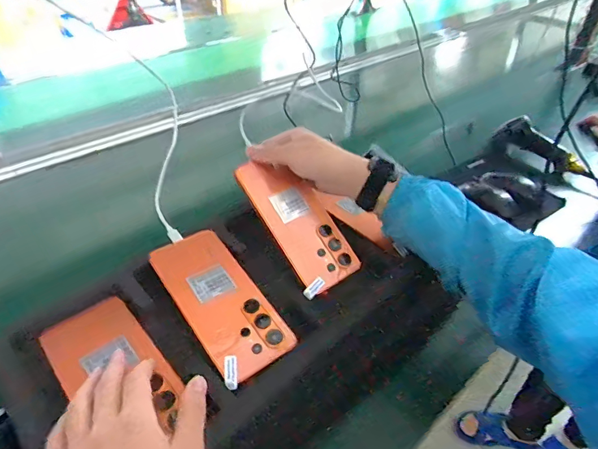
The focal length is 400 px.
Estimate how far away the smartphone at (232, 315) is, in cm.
40.8
